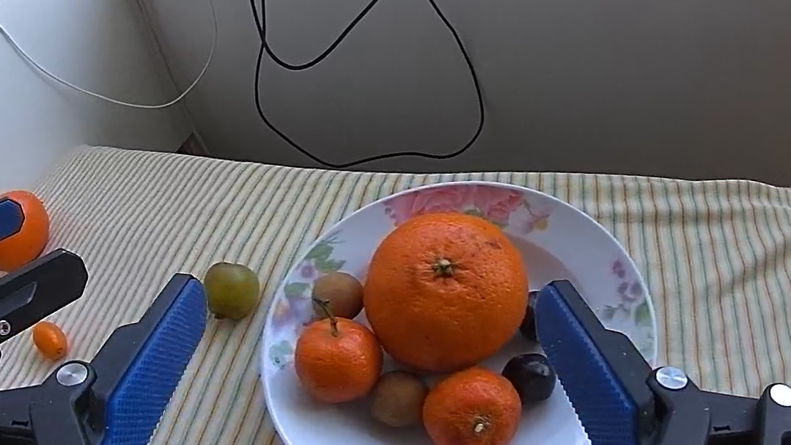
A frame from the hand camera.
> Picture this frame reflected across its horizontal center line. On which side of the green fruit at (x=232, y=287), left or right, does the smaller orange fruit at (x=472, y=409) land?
Right
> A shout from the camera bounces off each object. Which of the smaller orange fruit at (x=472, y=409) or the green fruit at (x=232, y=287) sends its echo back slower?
The green fruit
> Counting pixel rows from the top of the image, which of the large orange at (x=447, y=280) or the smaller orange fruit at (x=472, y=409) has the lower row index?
The large orange
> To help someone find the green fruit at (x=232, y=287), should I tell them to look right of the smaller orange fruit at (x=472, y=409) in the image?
No
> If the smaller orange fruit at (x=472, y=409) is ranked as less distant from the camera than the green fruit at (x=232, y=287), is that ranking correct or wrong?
Correct
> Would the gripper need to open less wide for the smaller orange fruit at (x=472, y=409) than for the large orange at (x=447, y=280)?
Yes
